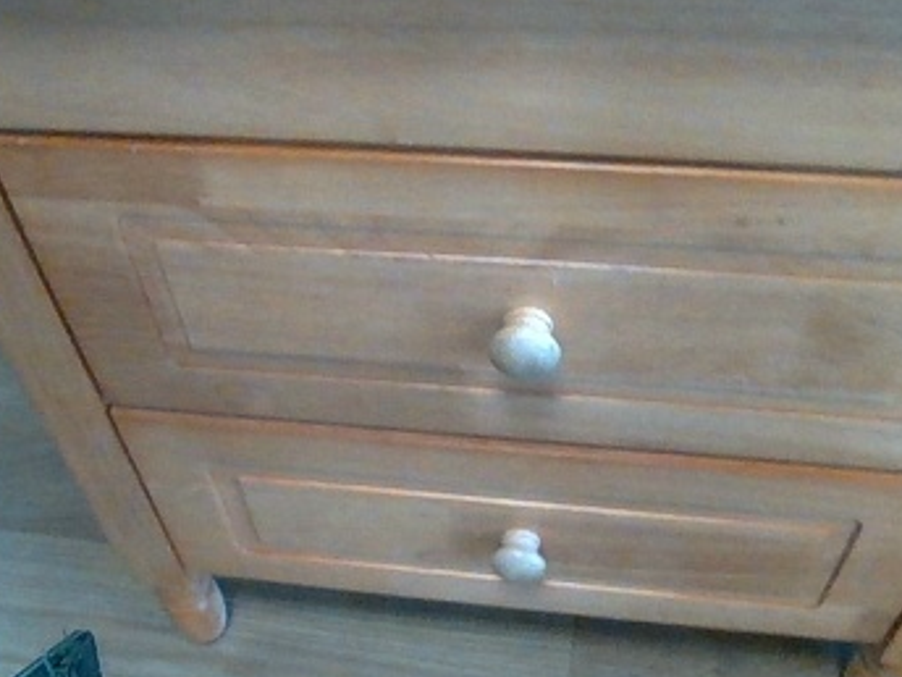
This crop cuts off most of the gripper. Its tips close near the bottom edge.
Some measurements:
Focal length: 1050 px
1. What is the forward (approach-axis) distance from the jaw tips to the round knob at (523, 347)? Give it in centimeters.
24.9 cm forward.
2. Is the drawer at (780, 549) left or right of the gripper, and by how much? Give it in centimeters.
About 15.2 cm to the right, I think.
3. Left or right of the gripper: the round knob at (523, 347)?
Right, as far as I can tell.
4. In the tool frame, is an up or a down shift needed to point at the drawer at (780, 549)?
For pointing at the drawer at (780, 549), the required vertical shift in the gripper's own frame is down.
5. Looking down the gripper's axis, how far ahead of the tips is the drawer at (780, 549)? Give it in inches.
Approx. 12.0 in.
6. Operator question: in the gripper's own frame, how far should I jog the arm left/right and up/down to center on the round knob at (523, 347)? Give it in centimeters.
You'd move 2.5 cm to the right and 8.7 cm down.
